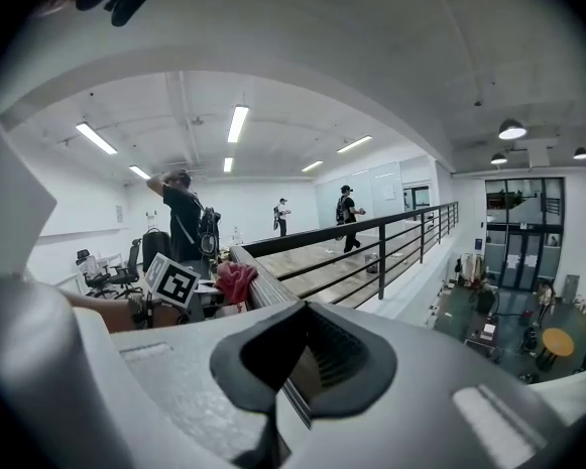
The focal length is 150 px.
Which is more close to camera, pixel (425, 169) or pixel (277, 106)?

pixel (277, 106)

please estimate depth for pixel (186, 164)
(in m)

4.77m

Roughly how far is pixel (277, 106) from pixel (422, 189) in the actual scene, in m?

6.79m

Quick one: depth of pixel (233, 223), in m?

6.07m

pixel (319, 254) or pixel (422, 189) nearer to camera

pixel (319, 254)

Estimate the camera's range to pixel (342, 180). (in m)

5.59m

